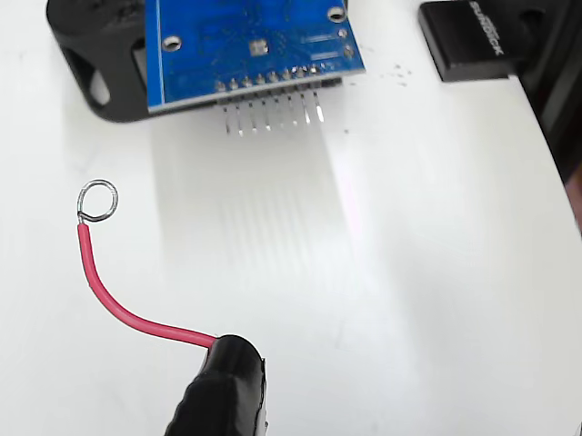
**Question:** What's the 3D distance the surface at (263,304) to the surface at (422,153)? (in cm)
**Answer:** 11.0 centimetres

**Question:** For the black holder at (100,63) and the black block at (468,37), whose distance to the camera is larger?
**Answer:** the black block

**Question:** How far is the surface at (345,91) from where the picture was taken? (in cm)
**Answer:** 32.8 centimetres

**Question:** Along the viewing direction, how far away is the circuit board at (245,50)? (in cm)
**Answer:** 24.0 centimetres

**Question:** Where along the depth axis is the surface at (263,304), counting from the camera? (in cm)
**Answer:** 28.2 centimetres

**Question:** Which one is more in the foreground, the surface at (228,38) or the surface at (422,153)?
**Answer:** the surface at (228,38)

